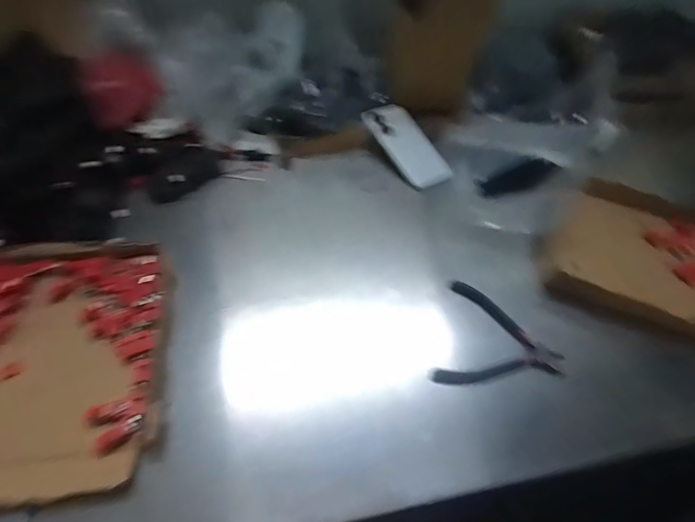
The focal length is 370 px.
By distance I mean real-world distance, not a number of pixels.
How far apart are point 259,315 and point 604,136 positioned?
68.5 centimetres

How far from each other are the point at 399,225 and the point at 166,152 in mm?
372

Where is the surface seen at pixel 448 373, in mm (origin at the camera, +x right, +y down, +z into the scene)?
(108, 120, 395)

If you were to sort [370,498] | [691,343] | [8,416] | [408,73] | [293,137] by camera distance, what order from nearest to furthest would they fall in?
1. [8,416]
2. [691,343]
3. [370,498]
4. [293,137]
5. [408,73]

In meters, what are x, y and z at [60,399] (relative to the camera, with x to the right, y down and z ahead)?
(-0.326, 0.158, 0.421)

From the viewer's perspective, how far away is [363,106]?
2.048ft

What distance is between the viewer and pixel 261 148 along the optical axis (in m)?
0.61

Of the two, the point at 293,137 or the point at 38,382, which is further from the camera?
the point at 293,137

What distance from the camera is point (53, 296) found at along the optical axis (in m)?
0.43

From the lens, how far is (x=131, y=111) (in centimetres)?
58.7

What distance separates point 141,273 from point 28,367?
0.15 metres

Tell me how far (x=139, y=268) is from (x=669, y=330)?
62.4 centimetres

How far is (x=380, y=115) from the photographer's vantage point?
62.7 centimetres

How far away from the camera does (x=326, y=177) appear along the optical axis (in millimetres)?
611

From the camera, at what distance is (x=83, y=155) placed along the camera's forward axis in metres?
0.53

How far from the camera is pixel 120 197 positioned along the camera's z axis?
1.752ft

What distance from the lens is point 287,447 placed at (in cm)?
57.2

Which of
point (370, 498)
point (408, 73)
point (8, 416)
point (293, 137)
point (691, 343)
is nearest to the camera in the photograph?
point (8, 416)

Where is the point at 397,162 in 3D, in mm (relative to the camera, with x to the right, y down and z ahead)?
(81, -158, 596)

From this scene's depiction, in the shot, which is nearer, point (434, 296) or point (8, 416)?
point (8, 416)

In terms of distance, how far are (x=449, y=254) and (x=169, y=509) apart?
0.51m

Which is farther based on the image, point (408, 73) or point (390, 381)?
point (408, 73)

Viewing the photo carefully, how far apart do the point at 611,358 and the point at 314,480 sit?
1.436ft
